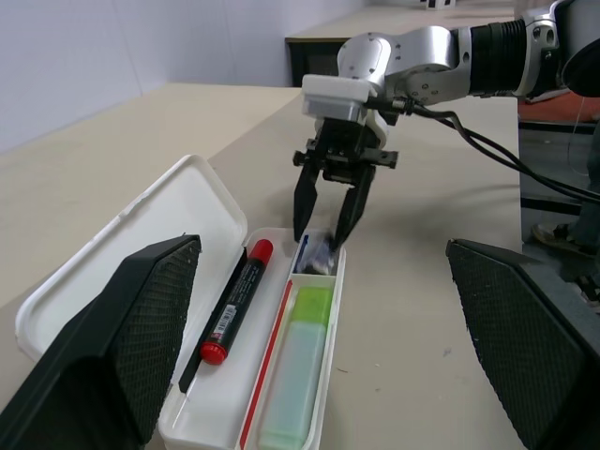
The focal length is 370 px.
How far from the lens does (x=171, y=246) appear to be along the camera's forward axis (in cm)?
8.7

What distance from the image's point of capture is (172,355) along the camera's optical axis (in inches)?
3.21

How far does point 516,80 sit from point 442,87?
2.20 inches

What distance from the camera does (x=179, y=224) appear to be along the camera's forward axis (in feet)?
0.822

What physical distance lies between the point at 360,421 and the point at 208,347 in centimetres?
10.0

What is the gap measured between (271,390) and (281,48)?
3.688ft

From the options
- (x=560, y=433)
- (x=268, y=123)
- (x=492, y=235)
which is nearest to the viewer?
(x=560, y=433)

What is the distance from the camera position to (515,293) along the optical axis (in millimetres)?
72

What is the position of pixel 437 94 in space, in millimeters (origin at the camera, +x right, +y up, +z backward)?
(122, 116, -320)

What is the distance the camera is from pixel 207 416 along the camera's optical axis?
206mm

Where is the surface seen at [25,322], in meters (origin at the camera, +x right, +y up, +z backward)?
(-0.120, -0.043, -0.161)

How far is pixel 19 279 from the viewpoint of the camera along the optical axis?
33.4 centimetres

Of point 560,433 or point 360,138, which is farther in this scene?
point 360,138

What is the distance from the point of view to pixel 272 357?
23.6 centimetres

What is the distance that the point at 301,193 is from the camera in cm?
32.0

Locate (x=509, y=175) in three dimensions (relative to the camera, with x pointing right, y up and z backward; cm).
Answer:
(23.9, 5.8, -41.4)

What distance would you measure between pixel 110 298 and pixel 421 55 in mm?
303

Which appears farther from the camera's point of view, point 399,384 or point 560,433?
point 399,384

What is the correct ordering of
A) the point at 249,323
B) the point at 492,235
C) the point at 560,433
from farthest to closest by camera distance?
the point at 492,235 > the point at 249,323 > the point at 560,433

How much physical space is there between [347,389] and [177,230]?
5.83 inches

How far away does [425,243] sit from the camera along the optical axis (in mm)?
326

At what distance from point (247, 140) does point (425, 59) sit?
0.335m

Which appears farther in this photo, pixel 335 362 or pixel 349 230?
pixel 349 230
